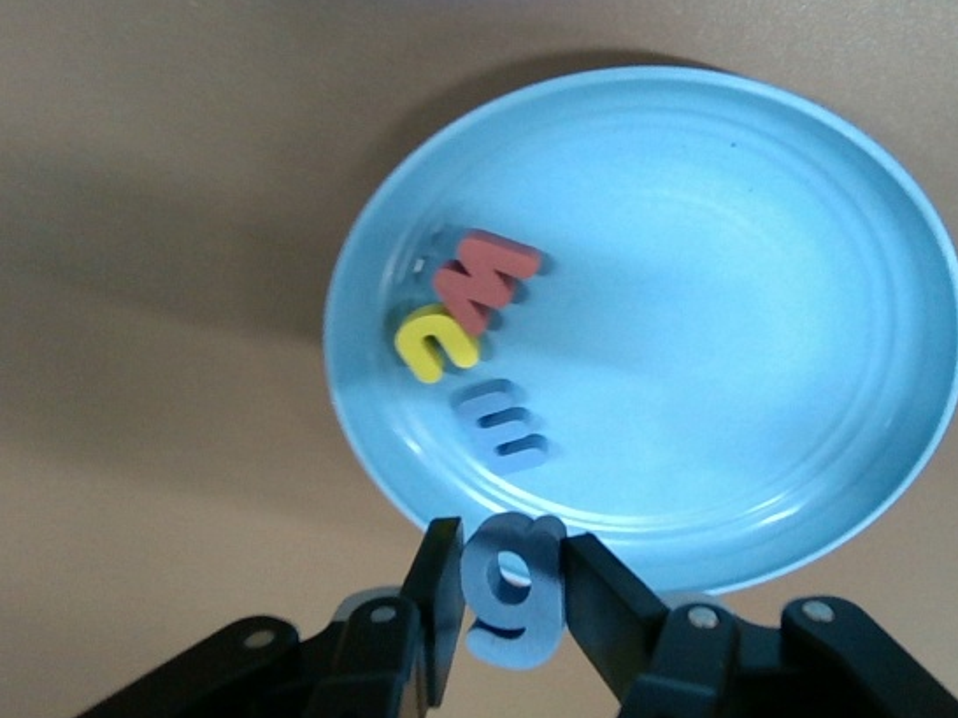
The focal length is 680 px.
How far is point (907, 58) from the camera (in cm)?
18.5
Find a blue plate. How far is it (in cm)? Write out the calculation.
Position in the image: (730, 353)
Edge pixels: (350, 237), (953, 404)
Size in pixels = sqrt((953 - 350)^2 + (404 - 237)^2) = 626 px
Actual size ≈ 18.9 cm
Distance = focal length * actual size / size in pixels = 680 * 18.9 / 626 = 20.5 cm
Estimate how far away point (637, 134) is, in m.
0.190
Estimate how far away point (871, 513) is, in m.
0.231
